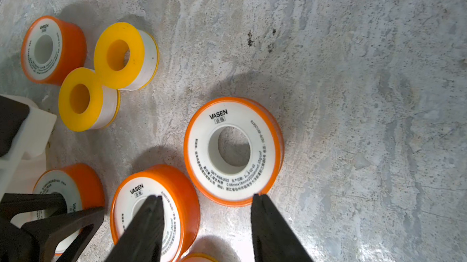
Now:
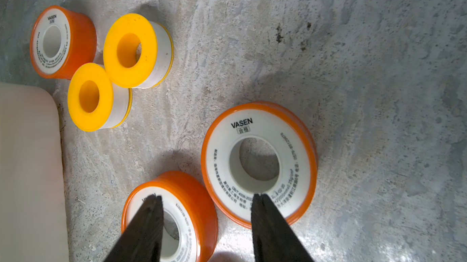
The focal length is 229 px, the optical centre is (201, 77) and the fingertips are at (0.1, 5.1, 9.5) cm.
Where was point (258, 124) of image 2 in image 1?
[232, 114]
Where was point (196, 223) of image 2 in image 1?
[181, 210]
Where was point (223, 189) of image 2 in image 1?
[203, 173]
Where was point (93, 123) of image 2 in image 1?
[83, 124]
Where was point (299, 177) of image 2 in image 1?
[266, 157]
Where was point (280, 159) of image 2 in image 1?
[251, 143]
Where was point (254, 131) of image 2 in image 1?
[228, 120]
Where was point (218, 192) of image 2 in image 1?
[198, 176]
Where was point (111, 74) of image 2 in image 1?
[100, 77]
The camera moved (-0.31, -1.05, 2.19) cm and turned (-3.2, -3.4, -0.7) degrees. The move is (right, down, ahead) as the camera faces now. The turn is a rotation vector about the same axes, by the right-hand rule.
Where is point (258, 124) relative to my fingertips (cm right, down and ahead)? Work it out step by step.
Match in image 1: (232, 114)
Lens distortion: small
With the camera's turn undone = (232, 114) rotated by (3.2, 3.4, 0.7) degrees = (245, 102)
Shift in y = 102 - 124 = -22 px
Pixels from centre = 102 - 77 = 25 px
Depth = (focal length * move down - pixels from centre * move ahead) / shift = (229 * (-1.05) - 25 * 2.19) / (-22) = (-240.45 - 54.75) / (-22) = -295.2 / (-22) = 13.4 cm
Right of the camera ≈ 3.3 cm
Down from the camera ≈ 2.6 cm
From the fingertips = (right, down, depth) - fingertips = (3.3, 2.6, 13.4) - (0.1, 5.1, 9.5) = (3.2, -2.5, 3.9) cm
Would the fingertips close on that exact spot? no
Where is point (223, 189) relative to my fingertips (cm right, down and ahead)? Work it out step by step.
Match in image 1: (203, 173)
Lens distortion: small
With the camera's turn undone = (203, 173) rotated by (3.2, 3.4, 0.7) degrees = (215, 159)
Shift in y = 159 - 189 = -30 px
Pixels from centre = 159 - 77 = 82 px
Depth = (focal length * move down - pixels from centre * move ahead) / shift = (229 * (-1.05) - 82 * 2.19) / (-30) = (-240.45 - 179.58) / (-30) = -420.03 / (-30) = 14.0 cm
Right of the camera ≈ 1.3 cm
Down from the camera ≈ 6.4 cm
From the fingertips = (right, down, depth) - fingertips = (1.3, 6.4, 14.0) - (0.1, 5.1, 9.5) = (1.2, 1.3, 4.5) cm
Would the fingertips close on that exact spot? no
